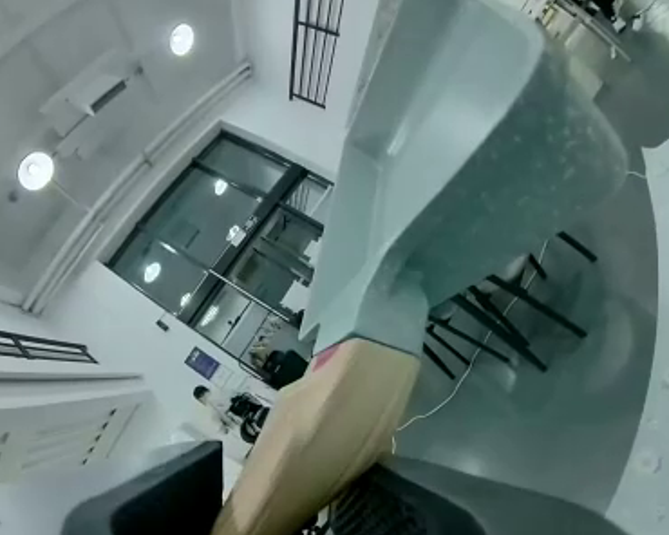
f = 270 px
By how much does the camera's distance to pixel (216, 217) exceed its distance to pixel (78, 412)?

3.05m.

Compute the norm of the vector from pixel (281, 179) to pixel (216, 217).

1.42m.

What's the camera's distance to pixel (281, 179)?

5.11m.

